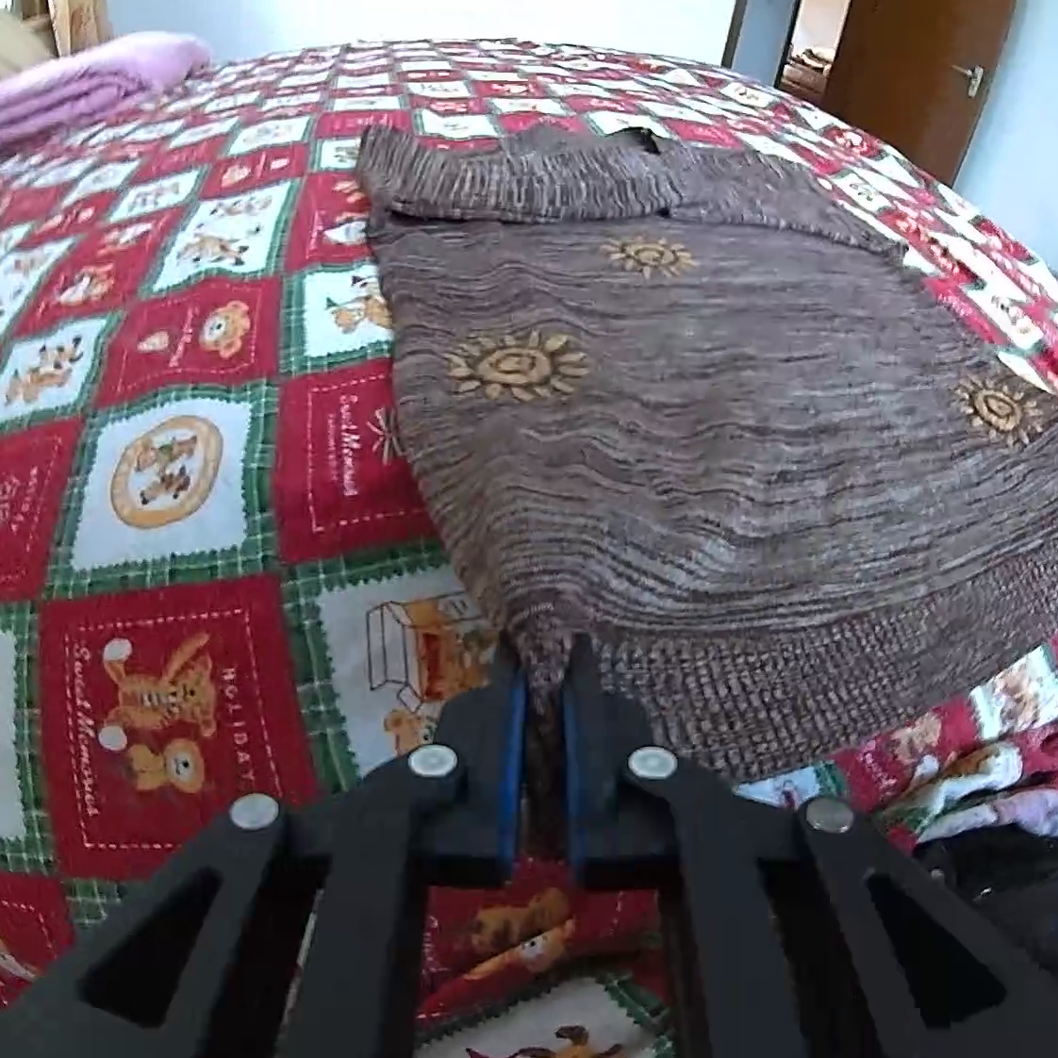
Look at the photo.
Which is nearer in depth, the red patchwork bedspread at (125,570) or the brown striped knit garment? red patchwork bedspread
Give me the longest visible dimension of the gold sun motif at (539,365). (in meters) 0.059
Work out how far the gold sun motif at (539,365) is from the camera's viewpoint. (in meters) 0.235
